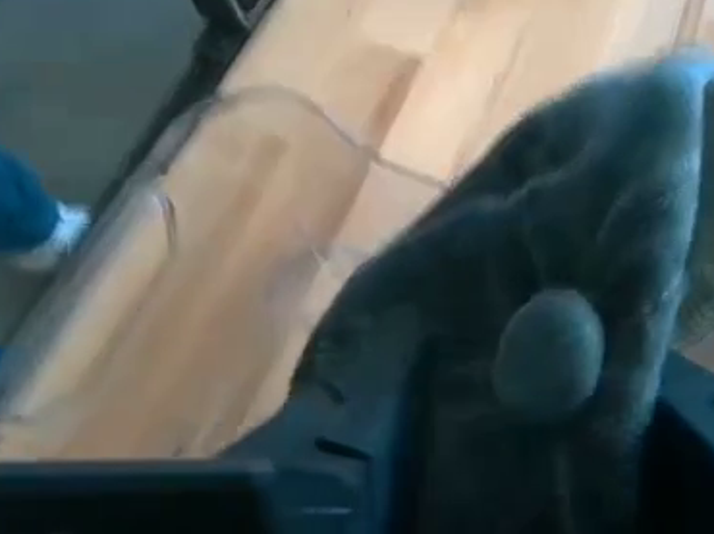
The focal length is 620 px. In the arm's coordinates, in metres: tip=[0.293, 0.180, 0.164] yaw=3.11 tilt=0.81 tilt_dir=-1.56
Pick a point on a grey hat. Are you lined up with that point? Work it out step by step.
Grey hat: pixel (574, 315)
Spot straight below the gripper: (505, 323)
Gap right in the picture ≈ 0.007 m
Gap up in the picture ≈ -0.008 m
Picture right, in the arm's axes = (cos(yaw), sin(yaw)) = (cos(3.11), sin(3.11)) = (-1.000, 0.032)
Picture up, in the arm's axes = (-sin(yaw), cos(yaw)) = (-0.032, -1.000)
Move = gap right * picture right + gap up * picture up = 0.007 * (-1.000, 0.032) + (-0.008) * (-0.032, -1.000) = (-0.007, 0.008) m
New position = tip + move = (0.293, 0.180) + (-0.007, 0.008) = (0.286, 0.188) m
Distance to move = sqrt((-0.007)^2 + 0.008^2) = 0.011 m
Lined up (within 0.02 m)? 0.011 < 0.02, so yes
